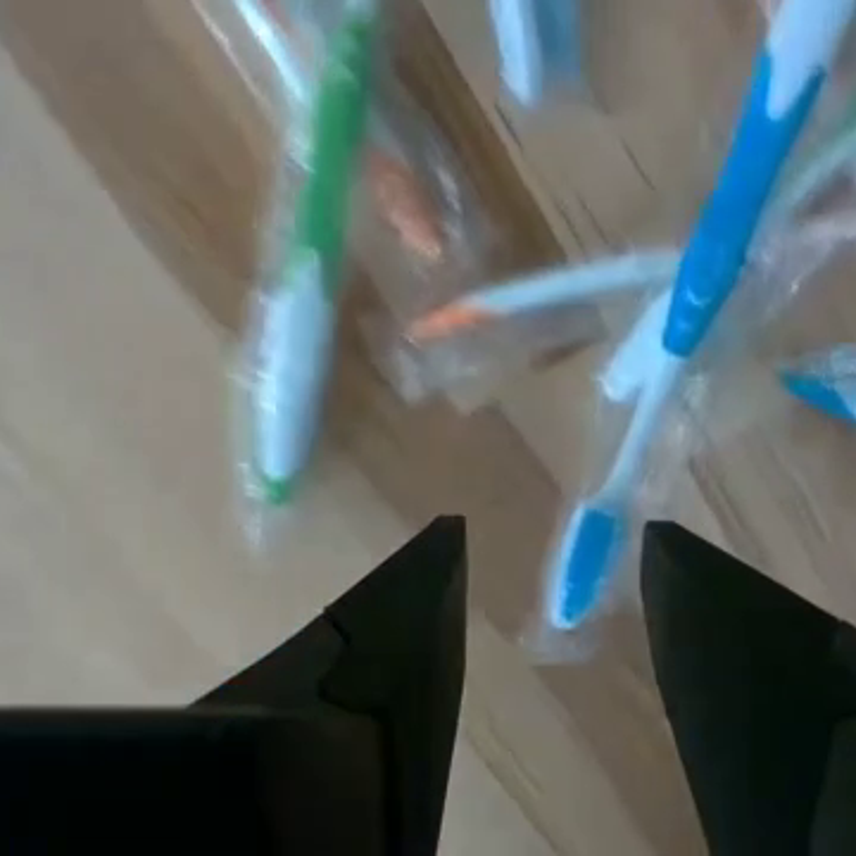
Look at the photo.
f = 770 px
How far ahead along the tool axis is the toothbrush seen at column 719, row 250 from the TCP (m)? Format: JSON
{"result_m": 0.066}

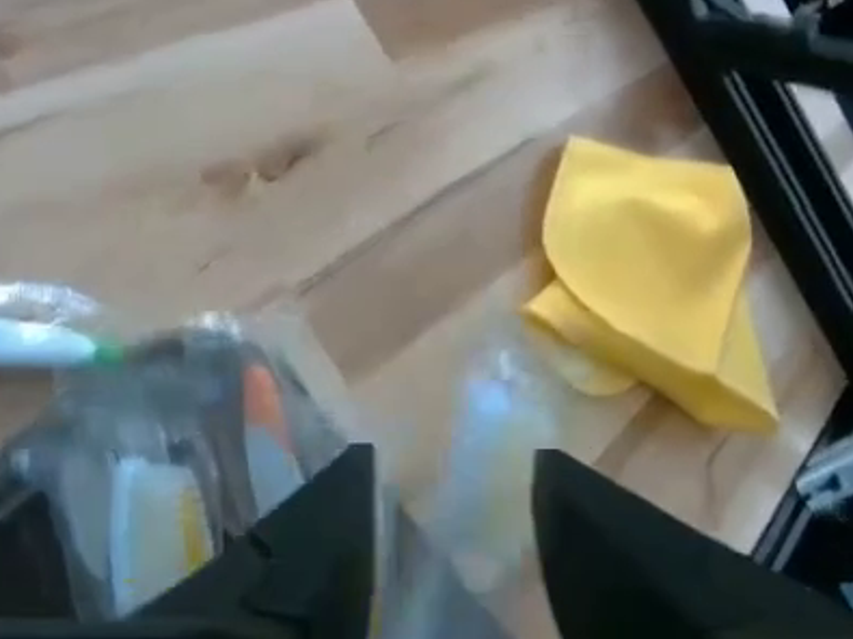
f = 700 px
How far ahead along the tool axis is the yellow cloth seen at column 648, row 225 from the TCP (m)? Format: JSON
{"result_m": 0.219}

